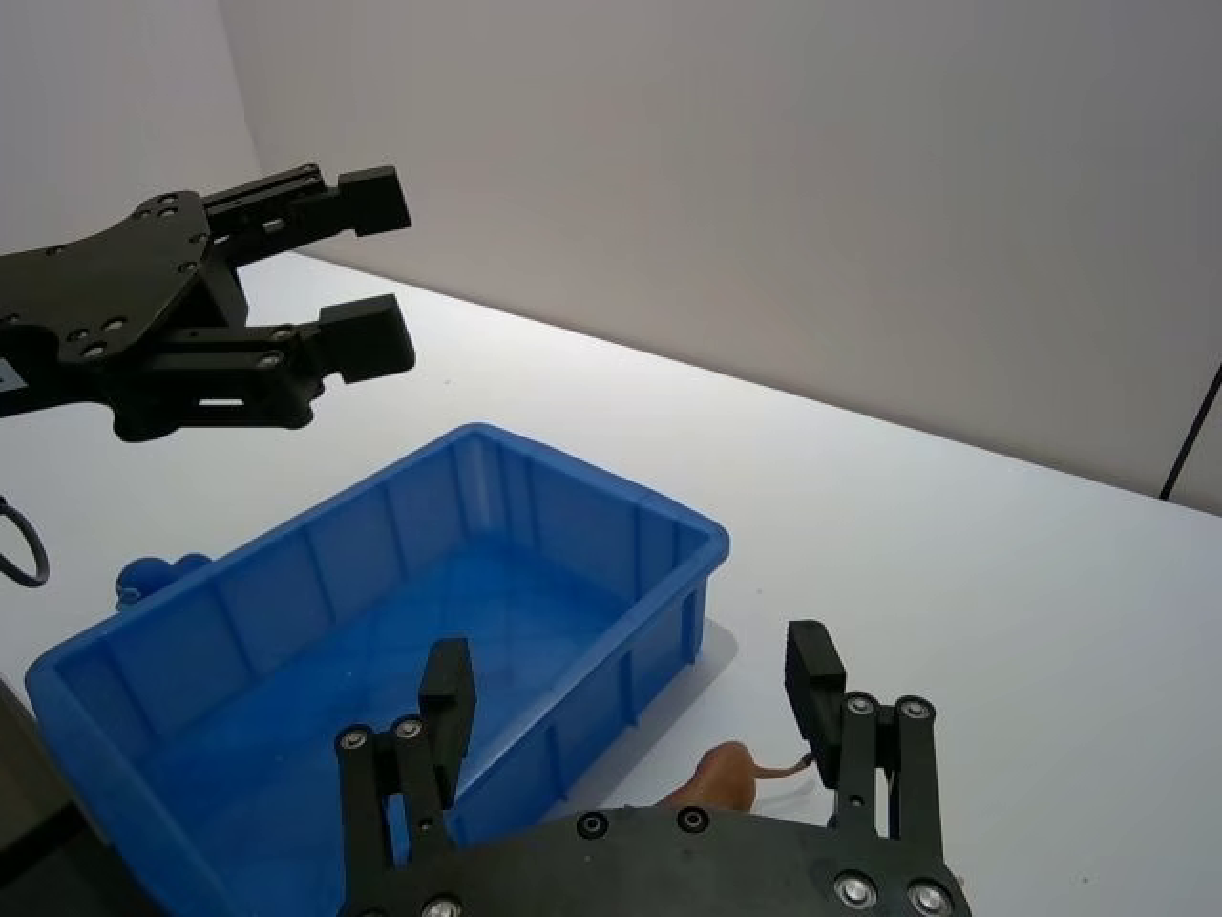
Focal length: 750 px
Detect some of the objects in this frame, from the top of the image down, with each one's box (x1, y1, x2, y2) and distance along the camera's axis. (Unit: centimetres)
blue plastic bin: [27, 426, 729, 917]; 34.3 cm
brown toy: [657, 741, 813, 812]; 26.4 cm

